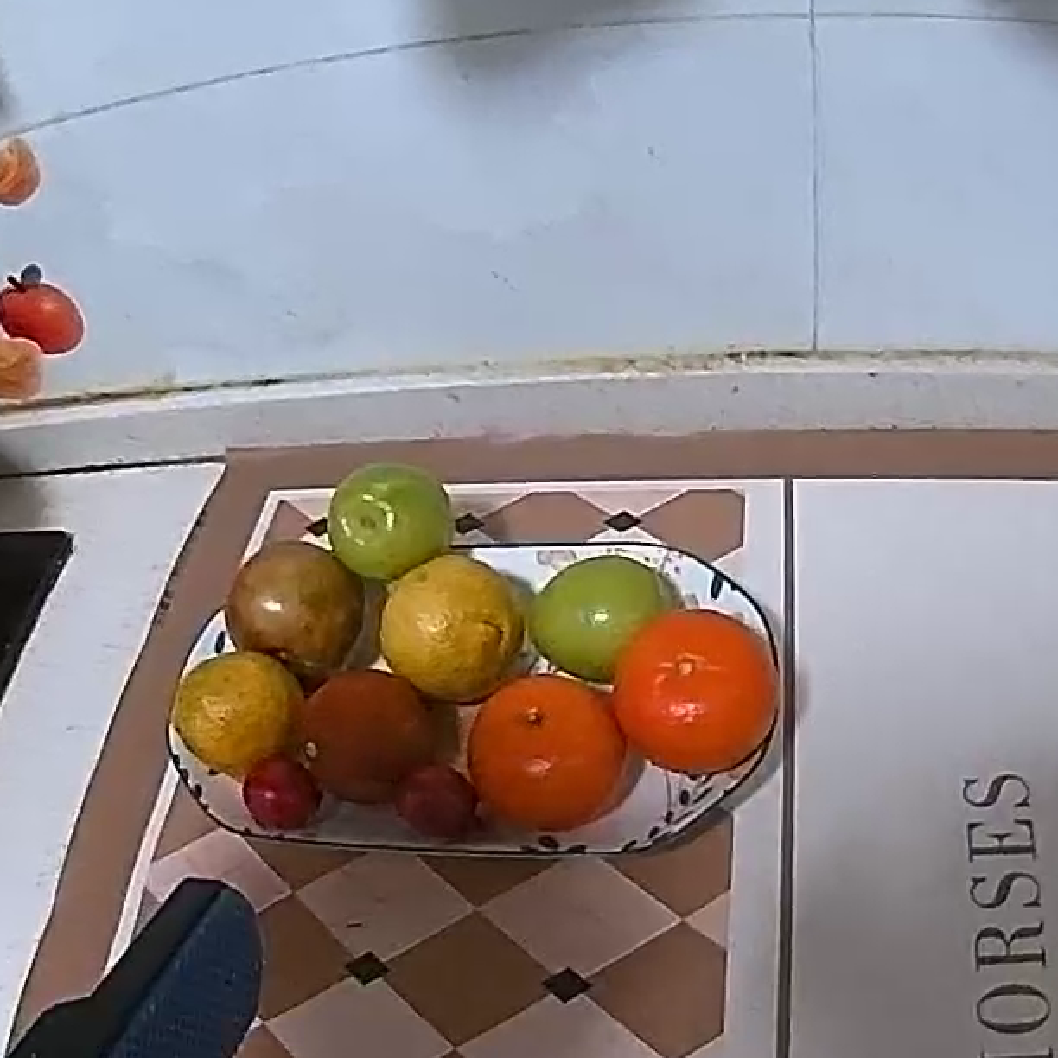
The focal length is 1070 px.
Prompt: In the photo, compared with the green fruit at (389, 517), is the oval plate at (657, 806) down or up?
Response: down

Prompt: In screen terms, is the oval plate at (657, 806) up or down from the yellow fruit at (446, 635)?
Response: down

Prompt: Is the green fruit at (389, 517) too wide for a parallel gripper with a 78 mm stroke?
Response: no

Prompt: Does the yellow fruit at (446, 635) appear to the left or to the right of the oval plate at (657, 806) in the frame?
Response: left

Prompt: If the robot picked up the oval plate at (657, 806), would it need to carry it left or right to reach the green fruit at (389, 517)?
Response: left

